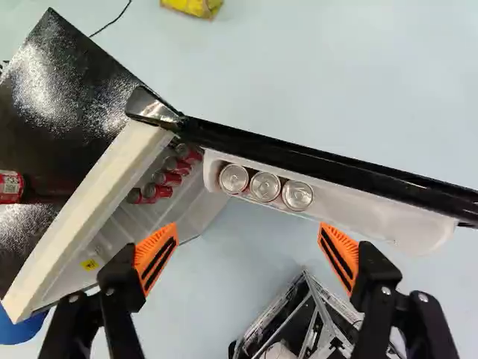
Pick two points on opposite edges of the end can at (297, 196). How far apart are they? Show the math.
Actual size ≈ 5.4 cm
Edges: (281, 191), (312, 201)
Size in pixels = sqrt((312 - 281)^2 + (201 - 191)^2) = 33 px
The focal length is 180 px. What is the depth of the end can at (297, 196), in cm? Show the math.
Distance = focal length * actual size / size in pixels = 180 * 5.4 / 33 = 29.5 cm
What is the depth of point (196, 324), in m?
1.007
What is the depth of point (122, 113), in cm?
28.0
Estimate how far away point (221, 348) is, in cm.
97.4
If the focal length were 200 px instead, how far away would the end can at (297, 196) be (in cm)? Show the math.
Distance = focal length * actual size / size in pixels = 200 * 5.4 / 33 = 32.7 cm
